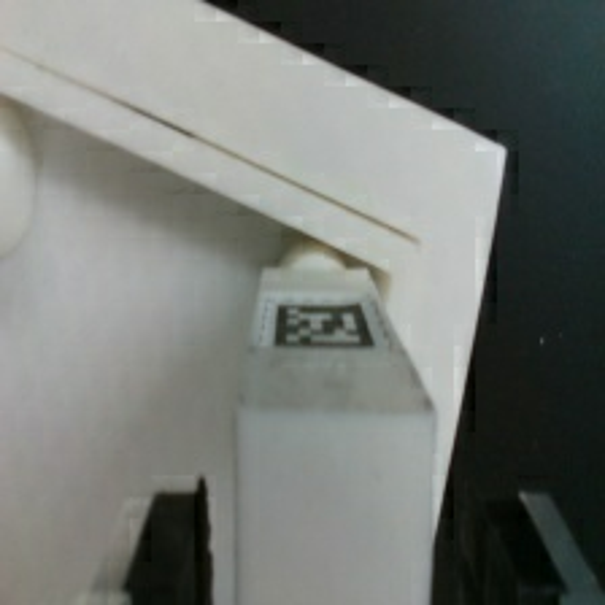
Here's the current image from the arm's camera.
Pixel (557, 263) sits 157 mm from the camera.
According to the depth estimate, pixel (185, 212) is 149 mm from the camera.
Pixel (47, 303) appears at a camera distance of 151 mm.
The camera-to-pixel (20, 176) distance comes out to 135 mm.
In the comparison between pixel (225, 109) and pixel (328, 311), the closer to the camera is pixel (328, 311).
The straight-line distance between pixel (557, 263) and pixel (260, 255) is 108 mm.
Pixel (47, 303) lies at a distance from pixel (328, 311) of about 114 mm.
